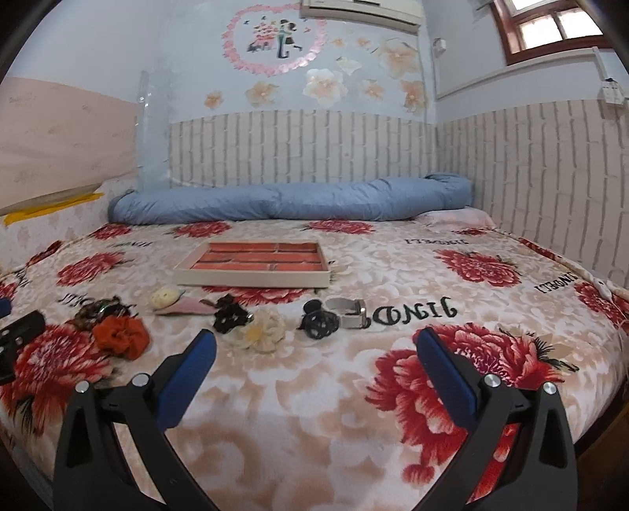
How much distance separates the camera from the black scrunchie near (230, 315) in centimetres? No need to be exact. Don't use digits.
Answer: Thirty-six centimetres
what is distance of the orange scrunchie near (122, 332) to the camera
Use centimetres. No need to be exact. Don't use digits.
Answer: Twenty-three centimetres
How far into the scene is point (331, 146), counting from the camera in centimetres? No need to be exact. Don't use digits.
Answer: One hundred forty centimetres
